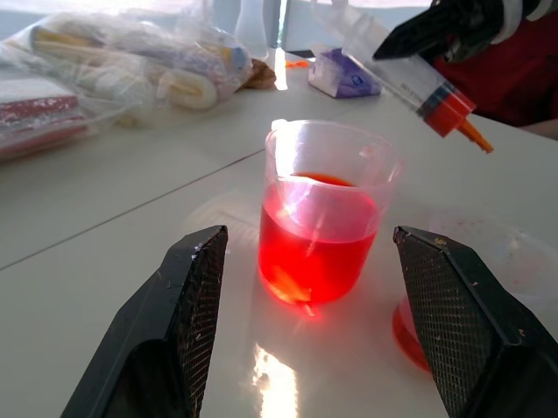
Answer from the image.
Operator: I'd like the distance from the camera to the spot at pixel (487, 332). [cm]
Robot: roughly 6.0 cm
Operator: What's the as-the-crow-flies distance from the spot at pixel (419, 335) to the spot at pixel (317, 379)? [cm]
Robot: roughly 14.8 cm
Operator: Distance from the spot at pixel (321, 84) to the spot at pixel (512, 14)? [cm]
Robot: roughly 41.8 cm
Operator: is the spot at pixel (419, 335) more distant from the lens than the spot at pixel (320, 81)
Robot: no
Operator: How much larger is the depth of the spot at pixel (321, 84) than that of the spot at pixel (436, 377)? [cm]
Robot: roughly 58.7 cm
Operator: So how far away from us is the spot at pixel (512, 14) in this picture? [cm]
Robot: roughly 27.0 cm
